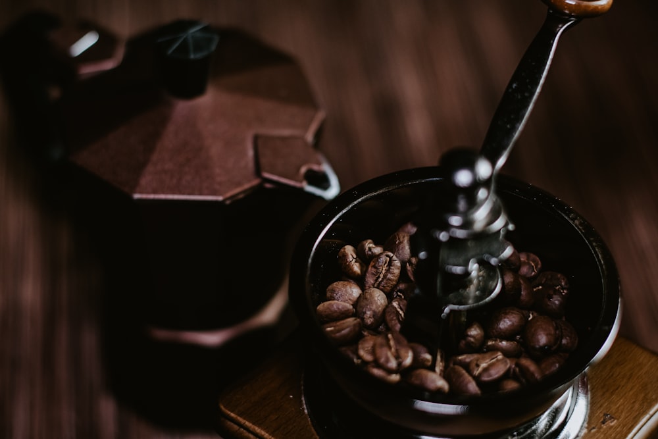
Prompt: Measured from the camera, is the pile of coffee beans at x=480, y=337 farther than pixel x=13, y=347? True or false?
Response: False.

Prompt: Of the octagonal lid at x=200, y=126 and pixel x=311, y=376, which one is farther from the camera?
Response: The octagonal lid at x=200, y=126.

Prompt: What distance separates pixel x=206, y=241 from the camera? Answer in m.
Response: 0.41 meters.

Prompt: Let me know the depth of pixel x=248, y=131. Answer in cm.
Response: 41 centimeters.

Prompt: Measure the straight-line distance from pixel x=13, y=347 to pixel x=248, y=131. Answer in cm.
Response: 17 centimeters.

